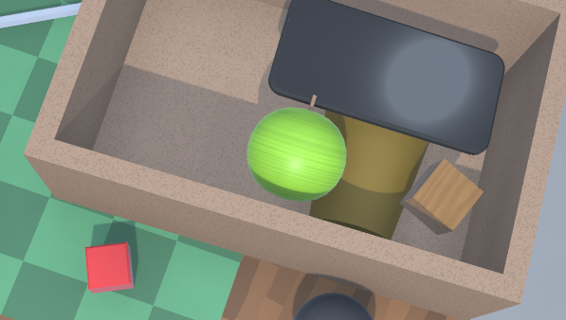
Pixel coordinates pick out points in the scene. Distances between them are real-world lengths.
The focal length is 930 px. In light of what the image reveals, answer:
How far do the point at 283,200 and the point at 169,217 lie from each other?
0.099 meters

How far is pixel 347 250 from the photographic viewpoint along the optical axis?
1.771 ft

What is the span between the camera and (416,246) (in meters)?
0.663

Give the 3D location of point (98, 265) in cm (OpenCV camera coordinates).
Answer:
(-12.2, 7.0, 61.7)

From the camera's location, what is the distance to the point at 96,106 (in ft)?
2.067

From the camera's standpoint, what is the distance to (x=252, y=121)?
67.7cm

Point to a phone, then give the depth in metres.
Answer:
(388, 74), 0.599 metres

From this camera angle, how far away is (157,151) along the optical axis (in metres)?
0.666

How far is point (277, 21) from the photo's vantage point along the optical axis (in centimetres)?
69.8

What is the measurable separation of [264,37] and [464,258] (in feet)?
0.713

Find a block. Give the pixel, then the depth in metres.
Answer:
(109,267), 0.618 metres

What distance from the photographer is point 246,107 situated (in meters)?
0.679

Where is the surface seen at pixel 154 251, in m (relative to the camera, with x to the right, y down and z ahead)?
(-0.090, 0.064, 0.651)

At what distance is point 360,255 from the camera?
0.540 m
